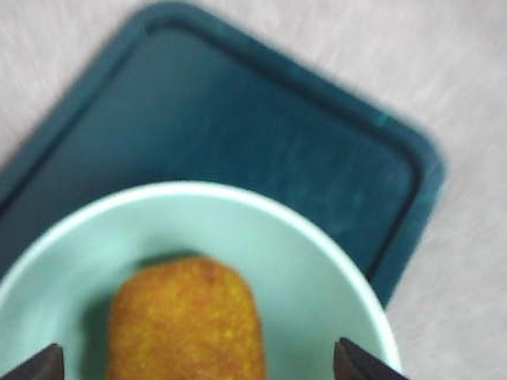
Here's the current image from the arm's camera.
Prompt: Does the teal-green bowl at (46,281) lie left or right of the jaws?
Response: left

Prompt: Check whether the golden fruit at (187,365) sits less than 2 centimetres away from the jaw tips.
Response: no

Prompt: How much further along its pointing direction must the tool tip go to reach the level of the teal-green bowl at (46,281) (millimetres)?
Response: 48 millimetres

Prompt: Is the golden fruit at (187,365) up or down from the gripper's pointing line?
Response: down

